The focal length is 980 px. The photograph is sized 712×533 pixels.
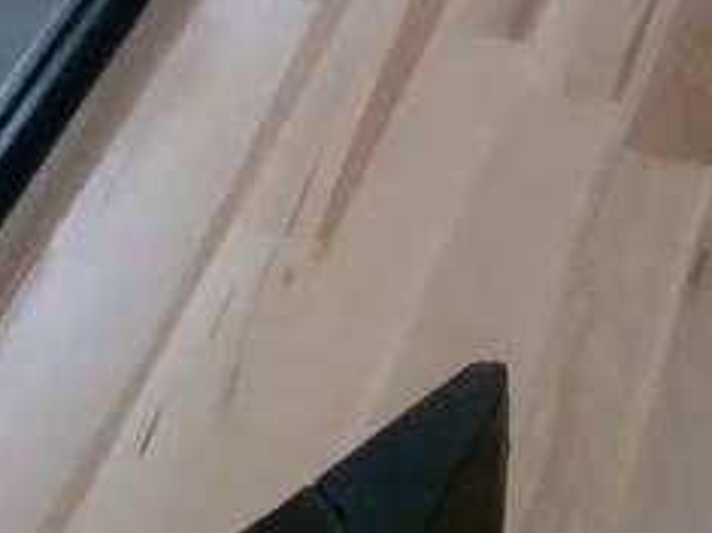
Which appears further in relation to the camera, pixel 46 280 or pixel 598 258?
pixel 46 280

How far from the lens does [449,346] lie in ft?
1.15

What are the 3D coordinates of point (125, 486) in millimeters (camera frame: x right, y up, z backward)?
(-76, -75, -363)

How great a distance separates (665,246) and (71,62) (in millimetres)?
273

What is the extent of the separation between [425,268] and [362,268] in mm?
25

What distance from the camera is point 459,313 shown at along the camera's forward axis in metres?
0.35

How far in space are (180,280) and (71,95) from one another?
114 mm

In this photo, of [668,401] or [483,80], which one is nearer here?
[668,401]

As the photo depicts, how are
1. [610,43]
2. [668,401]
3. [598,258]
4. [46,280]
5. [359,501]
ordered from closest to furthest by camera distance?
1. [359,501]
2. [668,401]
3. [598,258]
4. [610,43]
5. [46,280]

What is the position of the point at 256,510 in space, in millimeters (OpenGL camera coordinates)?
(-31, -81, -343)

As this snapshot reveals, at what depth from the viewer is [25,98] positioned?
0.46 metres

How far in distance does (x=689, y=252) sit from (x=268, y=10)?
227 millimetres

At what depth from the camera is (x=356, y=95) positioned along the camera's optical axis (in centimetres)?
41.8

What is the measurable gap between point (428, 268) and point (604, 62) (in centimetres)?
11.4

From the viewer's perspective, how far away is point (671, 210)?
13.69 inches

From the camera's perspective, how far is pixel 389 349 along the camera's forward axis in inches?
14.02

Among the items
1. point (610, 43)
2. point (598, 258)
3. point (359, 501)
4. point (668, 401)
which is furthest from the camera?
point (610, 43)

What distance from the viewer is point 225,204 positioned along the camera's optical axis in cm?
41.0

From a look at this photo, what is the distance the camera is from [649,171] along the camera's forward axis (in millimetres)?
358

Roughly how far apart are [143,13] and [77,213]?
108 millimetres

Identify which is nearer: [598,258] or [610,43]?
[598,258]

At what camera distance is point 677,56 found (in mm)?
379

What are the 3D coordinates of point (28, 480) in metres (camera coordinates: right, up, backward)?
(-0.110, -0.074, -0.376)
